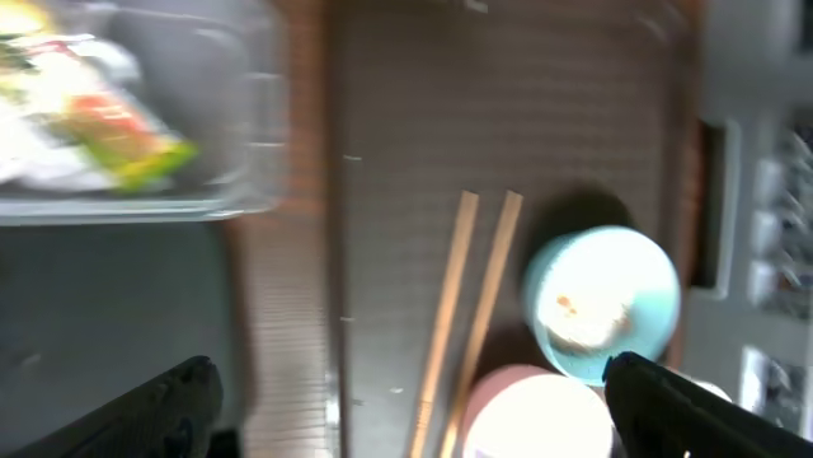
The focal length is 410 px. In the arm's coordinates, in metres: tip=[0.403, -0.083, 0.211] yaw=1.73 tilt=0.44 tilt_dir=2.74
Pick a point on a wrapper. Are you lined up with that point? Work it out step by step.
Wrapper: pixel (127, 134)
Where the gripper would land: (337, 249)
Error right in the image ≈ -0.124 m
Error up in the image ≈ 0.074 m
Image right, in the arm's axes = (cos(yaw), sin(yaw)) = (cos(1.73), sin(1.73)) = (-0.159, 0.987)
Image up, in the arm's axes = (-sin(yaw), cos(yaw)) = (-0.987, -0.159)
Move = error right * image right + error up * image up = -0.124 * (-0.159, 0.987) + 0.074 * (-0.987, -0.159) = (-0.053, -0.134) m
New position = tip + move = (0.403, -0.083) + (-0.053, -0.134) = (0.350, -0.217) m
Distance to move = sqrt((-0.053)^2 + (-0.134)^2) = 0.144 m
Lined up (within 0.02 m)? 0.144 >= 0.02, so no
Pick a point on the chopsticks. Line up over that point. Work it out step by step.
Chopsticks: pixel (478, 327)
Where the gripper would land: (337, 249)
Error right in the image ≈ 0.113 m
Error up in the image ≈ -0.067 m
Image right, in the arm's axes = (cos(yaw), sin(yaw)) = (cos(1.73), sin(1.73)) = (-0.159, 0.987)
Image up, in the arm's axes = (-sin(yaw), cos(yaw)) = (-0.987, -0.159)
Move = error right * image right + error up * image up = 0.113 * (-0.159, 0.987) + (-0.067) * (-0.987, -0.159) = (0.048, 0.122) m
New position = tip + move = (0.403, -0.083) + (0.048, 0.122) = (0.451, 0.039) m
Distance to move = sqrt(0.048^2 + 0.122^2) = 0.131 m
Lined up already (within 0.02 m)? 0.131 >= 0.02, so no
